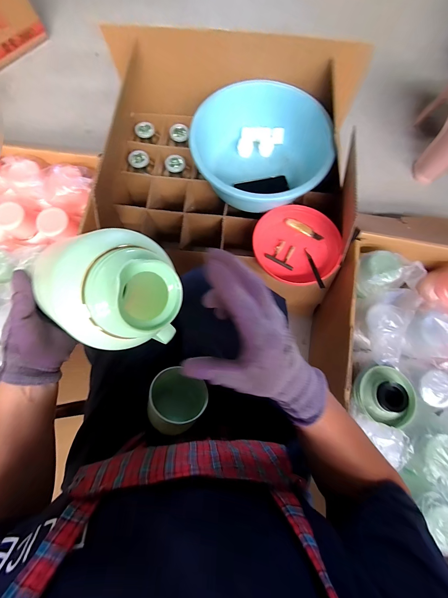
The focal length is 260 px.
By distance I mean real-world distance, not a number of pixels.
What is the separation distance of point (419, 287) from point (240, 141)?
0.70m

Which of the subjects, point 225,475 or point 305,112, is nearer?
point 225,475

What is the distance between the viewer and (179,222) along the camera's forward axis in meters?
0.77

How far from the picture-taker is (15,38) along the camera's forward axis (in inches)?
42.64

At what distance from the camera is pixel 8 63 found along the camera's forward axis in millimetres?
1070

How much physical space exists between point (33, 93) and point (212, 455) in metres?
1.55

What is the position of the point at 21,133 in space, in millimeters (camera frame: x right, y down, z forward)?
(-872, -713, 1112)

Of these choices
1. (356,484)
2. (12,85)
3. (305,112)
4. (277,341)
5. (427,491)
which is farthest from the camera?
(12,85)

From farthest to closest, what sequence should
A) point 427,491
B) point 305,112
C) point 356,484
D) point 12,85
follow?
point 12,85 → point 305,112 → point 427,491 → point 356,484

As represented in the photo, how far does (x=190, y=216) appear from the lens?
741mm

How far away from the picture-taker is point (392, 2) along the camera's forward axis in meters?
1.33

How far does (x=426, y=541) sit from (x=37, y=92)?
1723mm

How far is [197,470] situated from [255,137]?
0.85 m

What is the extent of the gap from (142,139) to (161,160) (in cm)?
10.8

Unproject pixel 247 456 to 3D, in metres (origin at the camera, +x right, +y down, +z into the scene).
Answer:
(0.026, 0.176, 0.290)

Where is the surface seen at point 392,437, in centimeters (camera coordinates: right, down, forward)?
(32.6, 26.8, 50.1)

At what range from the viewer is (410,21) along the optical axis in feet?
4.37

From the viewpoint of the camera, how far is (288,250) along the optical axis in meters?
0.72

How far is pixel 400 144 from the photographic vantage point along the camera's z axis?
1.11 meters

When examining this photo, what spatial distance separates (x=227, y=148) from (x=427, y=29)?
1.46 meters

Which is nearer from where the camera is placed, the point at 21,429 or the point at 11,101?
the point at 21,429

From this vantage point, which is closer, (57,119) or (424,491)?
(424,491)

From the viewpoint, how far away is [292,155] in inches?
30.77
